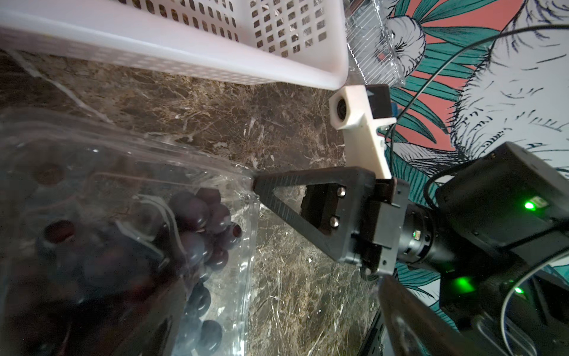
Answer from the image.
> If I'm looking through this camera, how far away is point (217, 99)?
20.7 cm
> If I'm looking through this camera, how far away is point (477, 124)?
43.8 cm
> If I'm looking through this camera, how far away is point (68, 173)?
12.6 cm
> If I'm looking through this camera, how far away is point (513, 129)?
40.4 cm
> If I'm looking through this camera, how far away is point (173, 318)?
8.7 cm
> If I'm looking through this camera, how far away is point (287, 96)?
29.2 cm
